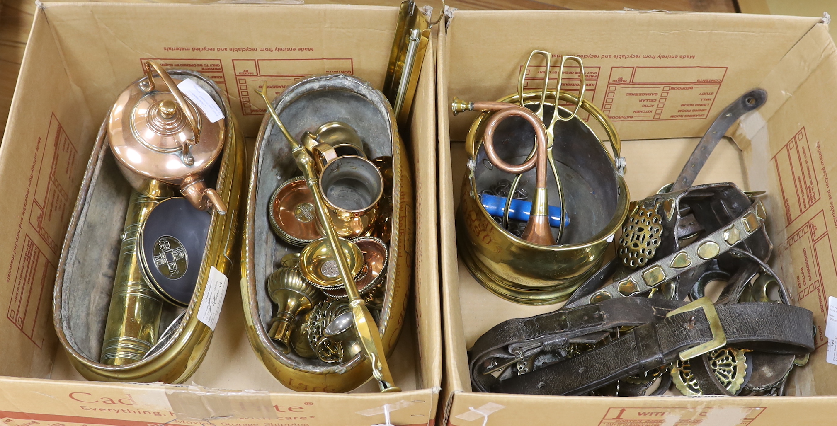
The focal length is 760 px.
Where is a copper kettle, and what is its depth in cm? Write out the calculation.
Position in the image: (168, 136)
Edges: (137, 80), (218, 213)
Apparent size = sqrt((218 - 137)**2 + (213 - 80)**2) = 156 px
Actual size ~ 24.7 cm
Distance = focal length * actual size / apparent size = 760 * 24.7 / 156 = 120.3 cm
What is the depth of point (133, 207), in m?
1.276
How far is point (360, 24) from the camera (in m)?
1.262
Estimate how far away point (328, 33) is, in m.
1.276
